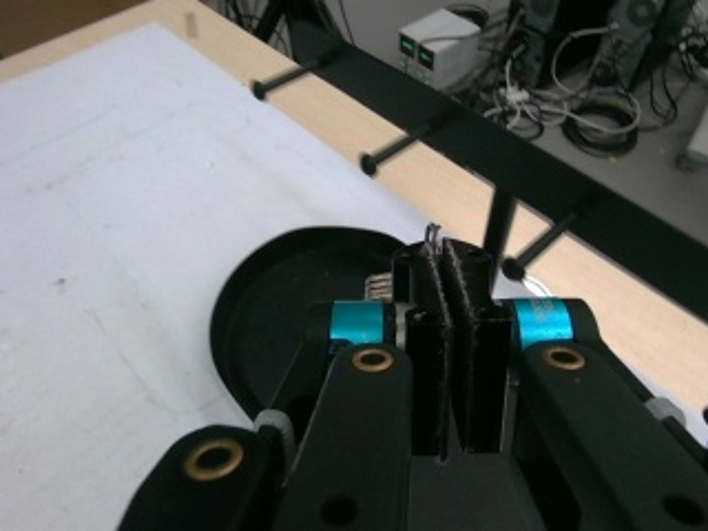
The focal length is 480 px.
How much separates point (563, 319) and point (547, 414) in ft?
0.082

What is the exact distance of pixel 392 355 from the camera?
0.238ft

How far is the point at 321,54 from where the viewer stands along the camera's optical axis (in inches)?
8.71

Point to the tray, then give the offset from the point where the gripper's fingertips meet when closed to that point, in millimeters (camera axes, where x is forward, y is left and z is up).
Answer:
(262,332), offset (239, 82, -42)

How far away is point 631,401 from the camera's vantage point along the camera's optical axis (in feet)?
0.192

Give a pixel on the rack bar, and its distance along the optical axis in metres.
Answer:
(629, 222), 0.151 metres

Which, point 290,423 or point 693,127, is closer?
point 290,423

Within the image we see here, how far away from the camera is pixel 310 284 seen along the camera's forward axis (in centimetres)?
37.0

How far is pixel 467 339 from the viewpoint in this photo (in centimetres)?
8.1

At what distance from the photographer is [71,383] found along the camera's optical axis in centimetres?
33.9

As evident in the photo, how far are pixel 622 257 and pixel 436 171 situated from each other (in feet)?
1.022

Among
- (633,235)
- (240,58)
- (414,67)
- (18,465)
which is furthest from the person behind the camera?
(414,67)

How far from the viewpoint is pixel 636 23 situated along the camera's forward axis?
1.347m

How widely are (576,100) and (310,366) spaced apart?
67.14 inches

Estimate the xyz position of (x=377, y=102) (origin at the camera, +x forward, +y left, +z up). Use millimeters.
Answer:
(213, -11, 72)

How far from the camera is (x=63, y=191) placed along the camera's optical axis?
0.446m

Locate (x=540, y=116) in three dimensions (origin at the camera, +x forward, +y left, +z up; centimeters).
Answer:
(149.1, -59.7, 47.7)

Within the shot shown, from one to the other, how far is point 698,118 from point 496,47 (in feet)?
2.236

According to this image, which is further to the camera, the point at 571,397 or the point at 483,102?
the point at 483,102
